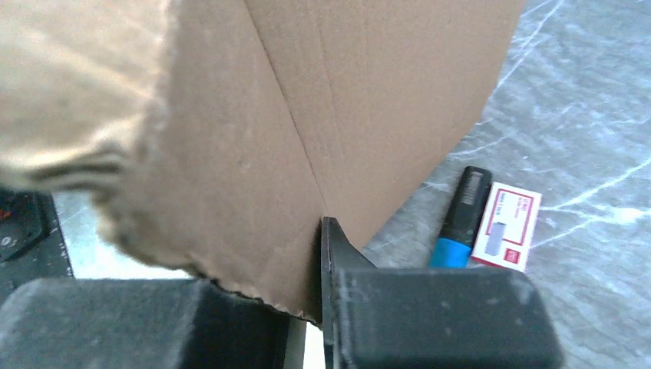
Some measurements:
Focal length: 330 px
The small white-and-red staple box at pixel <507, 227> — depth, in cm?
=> 26.1 cm
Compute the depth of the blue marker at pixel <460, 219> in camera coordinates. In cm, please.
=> 27.3 cm
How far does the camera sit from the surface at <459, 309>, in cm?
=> 3.2 cm
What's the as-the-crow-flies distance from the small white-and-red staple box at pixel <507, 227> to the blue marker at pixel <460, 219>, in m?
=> 0.035 m
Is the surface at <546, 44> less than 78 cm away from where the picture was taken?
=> yep
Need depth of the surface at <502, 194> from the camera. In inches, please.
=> 10.8 in
